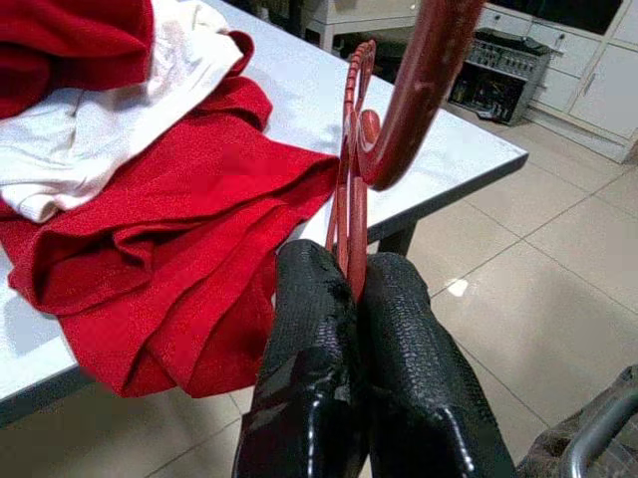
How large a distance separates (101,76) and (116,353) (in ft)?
0.55

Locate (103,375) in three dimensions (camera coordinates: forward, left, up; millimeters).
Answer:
(156, 83, -53)

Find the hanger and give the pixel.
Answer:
(352, 198)

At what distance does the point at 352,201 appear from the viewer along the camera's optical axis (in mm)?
92

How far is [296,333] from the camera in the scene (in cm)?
6.3

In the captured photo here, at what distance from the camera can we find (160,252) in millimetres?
192

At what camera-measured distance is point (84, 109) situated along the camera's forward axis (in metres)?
0.24

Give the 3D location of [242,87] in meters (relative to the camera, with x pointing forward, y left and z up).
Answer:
(0.321, 0.059, 0.122)

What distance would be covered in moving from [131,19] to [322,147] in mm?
143

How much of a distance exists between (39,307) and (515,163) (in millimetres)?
344

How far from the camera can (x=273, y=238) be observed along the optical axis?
211mm

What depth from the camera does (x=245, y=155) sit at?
0.25 metres

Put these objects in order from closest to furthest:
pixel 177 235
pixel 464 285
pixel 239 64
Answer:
pixel 177 235, pixel 239 64, pixel 464 285

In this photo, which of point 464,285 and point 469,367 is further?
point 464,285

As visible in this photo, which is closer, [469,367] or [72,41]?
[469,367]

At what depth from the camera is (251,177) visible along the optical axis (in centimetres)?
23.9

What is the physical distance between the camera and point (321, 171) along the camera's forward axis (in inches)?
10.23
